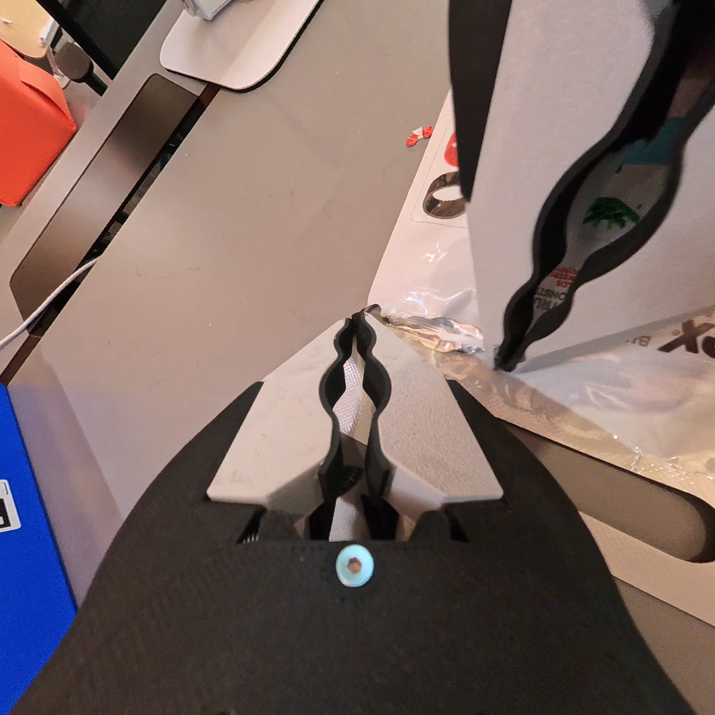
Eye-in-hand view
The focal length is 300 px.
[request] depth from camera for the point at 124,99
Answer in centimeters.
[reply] The depth is 29.7 cm.
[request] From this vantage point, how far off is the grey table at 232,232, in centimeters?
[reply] Around 19.9 cm.
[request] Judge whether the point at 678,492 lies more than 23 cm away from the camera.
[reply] No
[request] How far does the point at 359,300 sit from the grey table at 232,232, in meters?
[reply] Looks like 0.110 m.
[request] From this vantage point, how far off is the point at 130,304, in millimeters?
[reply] Maybe 223 mm.
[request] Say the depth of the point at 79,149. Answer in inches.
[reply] 12.2 in.
